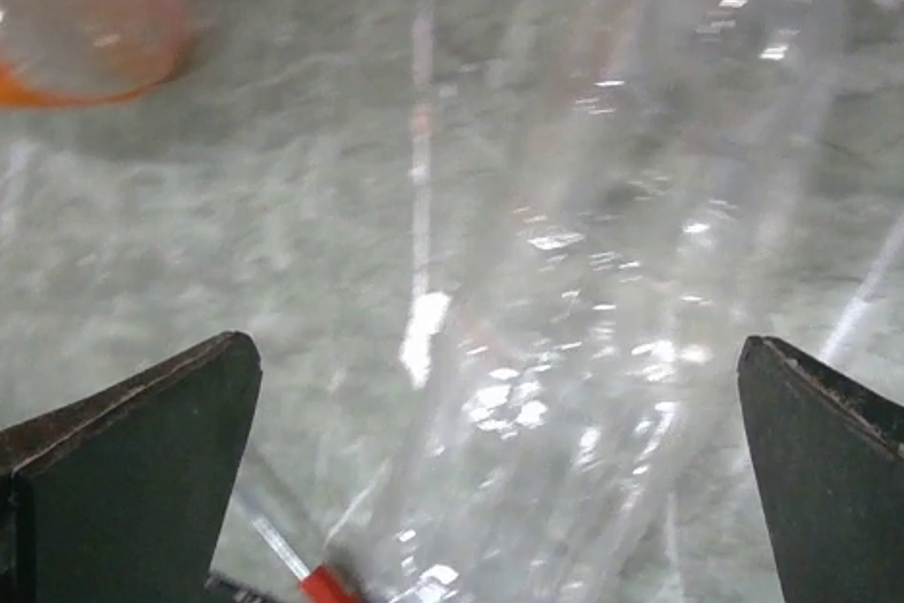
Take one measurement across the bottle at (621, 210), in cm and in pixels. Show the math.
Physical size ≈ 7.1 cm
Edge pixels: (507, 166), (762, 265)
Size in the image = sqrt((762 - 507)^2 + (265 - 166)^2) = 274 px
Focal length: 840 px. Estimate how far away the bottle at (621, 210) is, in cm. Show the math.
Distance from the camera = focal length * physical size / size in the image = 840 * 7.1 / 274 = 21.8 cm
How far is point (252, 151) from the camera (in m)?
0.27
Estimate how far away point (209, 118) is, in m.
0.27
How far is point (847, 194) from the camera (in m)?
0.19
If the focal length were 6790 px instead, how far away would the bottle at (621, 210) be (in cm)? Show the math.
Distance from the camera = focal length * physical size / size in the image = 6790 * 7.1 / 274 = 175.9 cm
